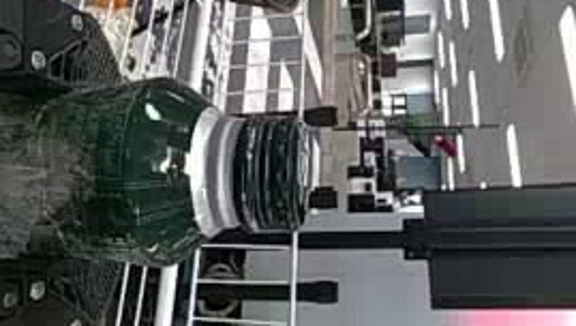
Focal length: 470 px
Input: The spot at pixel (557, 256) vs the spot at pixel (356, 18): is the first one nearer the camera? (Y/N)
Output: Y
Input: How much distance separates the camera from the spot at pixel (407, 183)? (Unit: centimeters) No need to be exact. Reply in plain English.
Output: The spot at pixel (407, 183) sits about 933 centimeters away.
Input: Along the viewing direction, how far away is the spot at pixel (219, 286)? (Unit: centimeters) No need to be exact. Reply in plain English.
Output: Around 156 centimeters.
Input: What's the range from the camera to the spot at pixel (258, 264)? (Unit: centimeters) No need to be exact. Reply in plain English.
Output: 210 centimeters.
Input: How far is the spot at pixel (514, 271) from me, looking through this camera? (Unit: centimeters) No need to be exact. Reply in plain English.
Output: Estimated at 119 centimeters.
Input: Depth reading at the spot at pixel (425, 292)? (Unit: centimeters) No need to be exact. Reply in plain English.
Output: Approximately 190 centimeters.
